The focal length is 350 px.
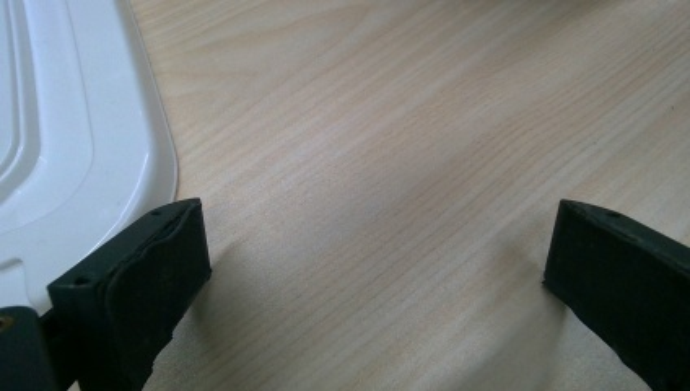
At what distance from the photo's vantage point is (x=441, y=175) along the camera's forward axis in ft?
0.374

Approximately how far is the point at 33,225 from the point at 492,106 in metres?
0.150

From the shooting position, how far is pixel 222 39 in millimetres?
141

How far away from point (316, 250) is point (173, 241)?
0.041 metres

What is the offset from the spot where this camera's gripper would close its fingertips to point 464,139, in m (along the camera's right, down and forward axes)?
(0.031, -0.027, 0.006)

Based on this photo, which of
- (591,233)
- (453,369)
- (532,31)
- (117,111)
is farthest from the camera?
(532,31)

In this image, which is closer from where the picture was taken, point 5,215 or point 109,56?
point 5,215

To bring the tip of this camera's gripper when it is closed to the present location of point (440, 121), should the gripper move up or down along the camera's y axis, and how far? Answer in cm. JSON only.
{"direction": "up", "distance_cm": 3.3}

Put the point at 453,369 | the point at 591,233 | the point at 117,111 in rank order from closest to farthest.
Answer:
the point at 591,233 → the point at 453,369 → the point at 117,111

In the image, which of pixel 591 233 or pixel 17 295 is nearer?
pixel 591 233

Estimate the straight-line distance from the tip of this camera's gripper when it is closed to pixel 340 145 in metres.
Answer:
0.027

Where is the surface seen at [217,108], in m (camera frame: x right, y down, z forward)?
(-0.046, -0.031, 0.127)

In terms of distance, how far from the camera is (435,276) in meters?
0.101

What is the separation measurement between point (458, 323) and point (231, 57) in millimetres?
123

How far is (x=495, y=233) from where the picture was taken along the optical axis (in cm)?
10.6

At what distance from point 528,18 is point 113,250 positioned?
0.541ft

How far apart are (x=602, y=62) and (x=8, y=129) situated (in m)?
0.215

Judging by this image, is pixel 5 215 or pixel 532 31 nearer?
pixel 5 215

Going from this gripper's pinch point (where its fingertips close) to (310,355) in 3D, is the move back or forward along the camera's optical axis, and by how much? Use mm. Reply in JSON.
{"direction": "back", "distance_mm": 21}

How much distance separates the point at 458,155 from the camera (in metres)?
0.117

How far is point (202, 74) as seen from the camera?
13.4 cm

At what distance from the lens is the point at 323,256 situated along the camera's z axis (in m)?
0.103

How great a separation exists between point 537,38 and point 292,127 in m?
0.104

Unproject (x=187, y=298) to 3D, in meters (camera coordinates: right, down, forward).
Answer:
(-0.035, 0.023, 0.079)

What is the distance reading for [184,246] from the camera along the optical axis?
78 millimetres

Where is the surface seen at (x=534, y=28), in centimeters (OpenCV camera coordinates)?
(7.7, -6.8, 14.2)

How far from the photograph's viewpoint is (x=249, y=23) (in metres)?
0.145
